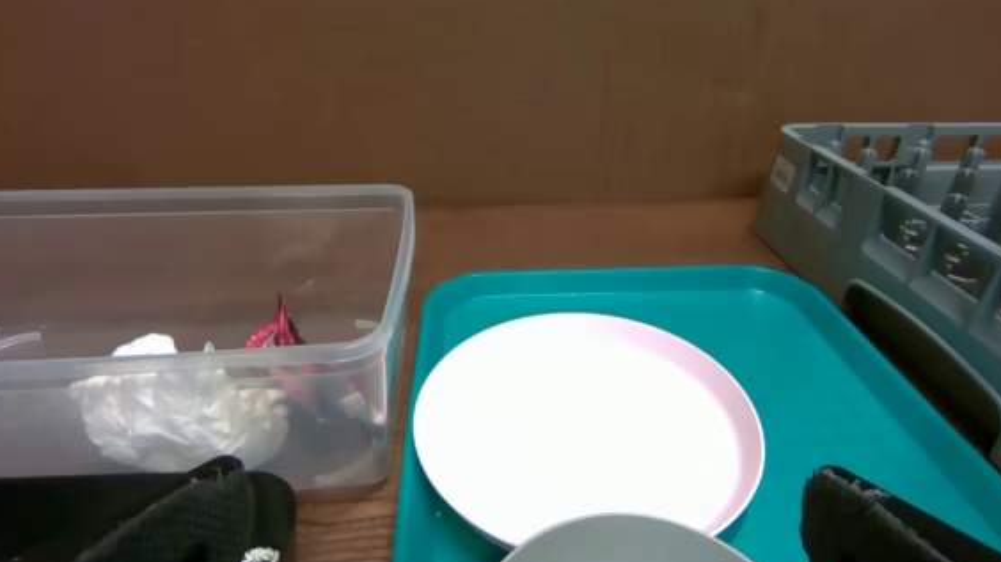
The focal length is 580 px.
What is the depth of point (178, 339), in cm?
39.0
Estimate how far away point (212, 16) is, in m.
0.49
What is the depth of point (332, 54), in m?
0.52
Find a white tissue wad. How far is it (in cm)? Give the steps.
Location: (167, 419)
Opposite edges: (86, 425), (284, 415)
Span in the image = √((284 − 86)² + (425 − 415)²) = 198 px
Physical span ≈ 8.1 cm
Distance from the camera = focal length × physical span / span in the image = 580 × 8.1 / 198 = 23.7 cm
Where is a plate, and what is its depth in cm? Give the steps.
Location: (586, 419)
Opposite edges: (415, 437), (757, 416)
Span in the image = √((757 − 415)² + (437 − 416)²) = 343 px
Physical span ≈ 18.2 cm
Distance from the camera = focal length × physical span / span in the image = 580 × 18.2 / 343 = 30.8 cm
